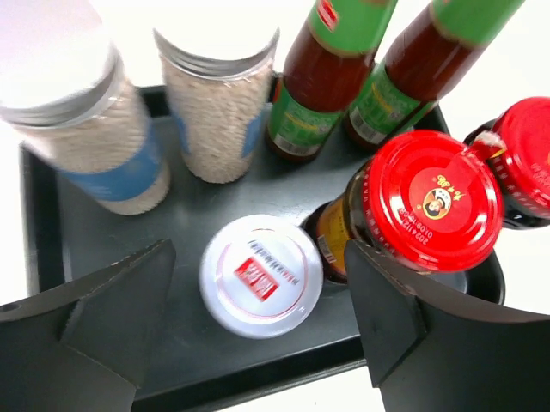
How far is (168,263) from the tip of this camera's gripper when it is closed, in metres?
0.04

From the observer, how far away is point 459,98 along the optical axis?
1.105 ft

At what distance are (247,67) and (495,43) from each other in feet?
1.19

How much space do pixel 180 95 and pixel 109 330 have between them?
0.11 meters

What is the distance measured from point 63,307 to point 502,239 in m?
0.34

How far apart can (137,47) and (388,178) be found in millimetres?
263

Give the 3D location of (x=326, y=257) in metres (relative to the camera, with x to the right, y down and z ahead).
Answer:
(0.037, 0.030, 0.215)

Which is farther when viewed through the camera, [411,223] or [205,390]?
[205,390]

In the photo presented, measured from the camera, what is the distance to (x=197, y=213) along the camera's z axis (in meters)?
0.27

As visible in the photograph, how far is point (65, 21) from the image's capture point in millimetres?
128

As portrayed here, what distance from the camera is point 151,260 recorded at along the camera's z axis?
5.00 inches

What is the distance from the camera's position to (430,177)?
0.487ft

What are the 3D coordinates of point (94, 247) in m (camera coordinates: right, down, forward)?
(-0.130, 0.027, 0.248)

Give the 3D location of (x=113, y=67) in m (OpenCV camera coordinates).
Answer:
(-0.060, -0.056, 0.129)

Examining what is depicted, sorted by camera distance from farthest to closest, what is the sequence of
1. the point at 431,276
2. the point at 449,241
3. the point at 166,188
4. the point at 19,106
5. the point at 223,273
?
1. the point at 431,276
2. the point at 166,188
3. the point at 223,273
4. the point at 449,241
5. the point at 19,106

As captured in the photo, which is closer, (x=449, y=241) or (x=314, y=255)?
(x=449, y=241)

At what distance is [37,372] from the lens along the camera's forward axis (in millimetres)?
67

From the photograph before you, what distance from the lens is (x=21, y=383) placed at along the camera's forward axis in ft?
0.21

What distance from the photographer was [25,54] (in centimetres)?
12.2

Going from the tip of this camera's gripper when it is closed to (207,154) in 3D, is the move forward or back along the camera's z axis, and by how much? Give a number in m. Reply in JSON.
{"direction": "forward", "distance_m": 0.071}

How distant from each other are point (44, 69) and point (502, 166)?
202mm

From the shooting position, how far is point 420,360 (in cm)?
7.7

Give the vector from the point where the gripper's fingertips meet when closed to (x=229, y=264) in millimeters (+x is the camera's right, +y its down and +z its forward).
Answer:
(-15, 10, 16)

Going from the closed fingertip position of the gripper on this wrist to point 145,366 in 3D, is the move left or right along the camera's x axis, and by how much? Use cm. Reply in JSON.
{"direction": "left", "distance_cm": 4.0}

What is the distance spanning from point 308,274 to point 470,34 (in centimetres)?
15.4

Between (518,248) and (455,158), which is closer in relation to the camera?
(455,158)

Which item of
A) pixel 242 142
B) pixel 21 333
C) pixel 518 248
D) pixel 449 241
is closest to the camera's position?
pixel 21 333
